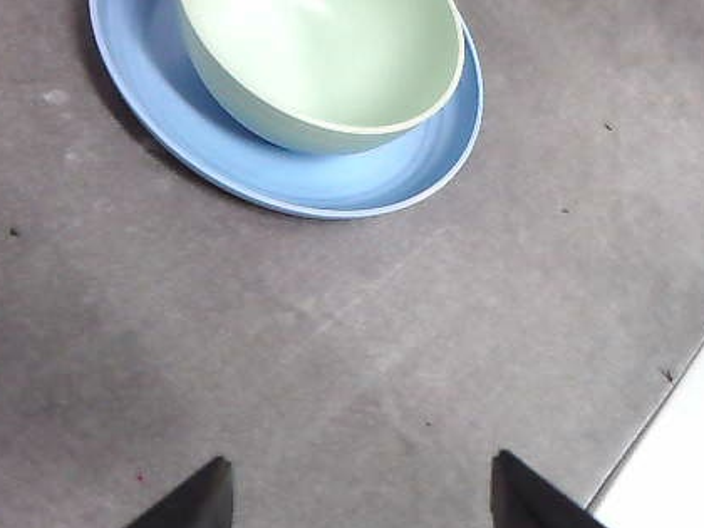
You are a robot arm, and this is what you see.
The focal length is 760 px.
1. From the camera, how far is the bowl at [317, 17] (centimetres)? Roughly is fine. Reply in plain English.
From where the picture was taken, the bowl at [317, 17] is about 42 centimetres away.
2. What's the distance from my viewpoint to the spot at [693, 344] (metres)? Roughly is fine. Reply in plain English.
The camera is separated from the spot at [693, 344] by 0.42 metres.
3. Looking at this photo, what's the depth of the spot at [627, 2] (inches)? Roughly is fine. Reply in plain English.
In camera coordinates, the spot at [627, 2] has a depth of 21 inches.
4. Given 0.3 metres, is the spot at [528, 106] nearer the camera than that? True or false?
False
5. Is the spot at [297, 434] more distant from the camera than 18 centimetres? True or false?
True
